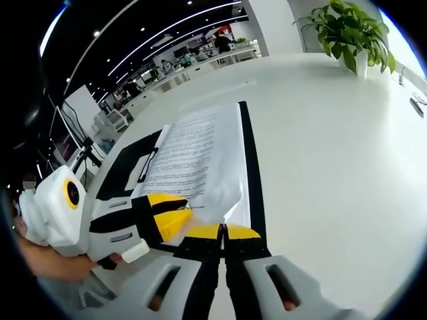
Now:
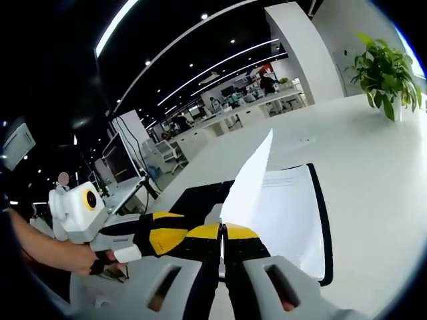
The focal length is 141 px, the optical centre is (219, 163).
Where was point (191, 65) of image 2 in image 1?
[142, 29]
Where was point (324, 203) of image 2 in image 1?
[254, 140]
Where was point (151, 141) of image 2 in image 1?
[102, 113]
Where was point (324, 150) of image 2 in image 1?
[263, 89]
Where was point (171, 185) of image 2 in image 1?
[112, 150]
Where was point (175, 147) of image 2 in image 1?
[126, 114]
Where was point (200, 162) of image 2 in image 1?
[139, 121]
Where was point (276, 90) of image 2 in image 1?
[232, 49]
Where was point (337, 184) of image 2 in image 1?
[275, 120]
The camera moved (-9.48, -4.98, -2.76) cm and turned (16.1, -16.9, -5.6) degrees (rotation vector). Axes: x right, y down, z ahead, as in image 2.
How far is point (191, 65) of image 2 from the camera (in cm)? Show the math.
In image 1: (142, 29)
Lens distortion: too large to triangulate
Depth ≈ 362.5 cm
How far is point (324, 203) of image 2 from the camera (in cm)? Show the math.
In image 1: (254, 140)
Lens distortion: too large to triangulate
Depth ≈ 21.6 cm
